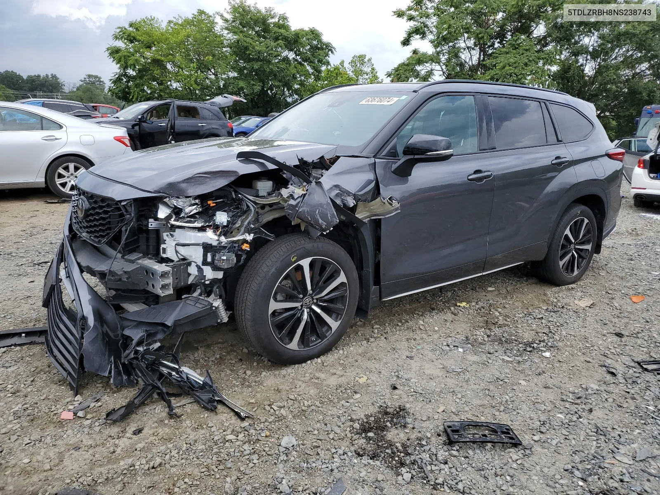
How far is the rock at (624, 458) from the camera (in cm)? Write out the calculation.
Opposite edges: (613, 454), (632, 463)
Real size ≈ 10.5 cm
Size in the image = √((632 - 613)² + (463 - 454)²) = 21 px
Focal length ≈ 470 px
Distance from the camera = focal length · real size / size in the image = 470 · 10.5 / 21 = 235.0 cm
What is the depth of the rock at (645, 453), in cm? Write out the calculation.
Opposite edges: (635, 459), (656, 453)
Real size ≈ 11.3 cm
Size in the image = √((656 - 635)² + (459 - 453)²) = 22 px
Distance from the camera = focal length · real size / size in the image = 470 · 11.3 / 22 = 241.4 cm
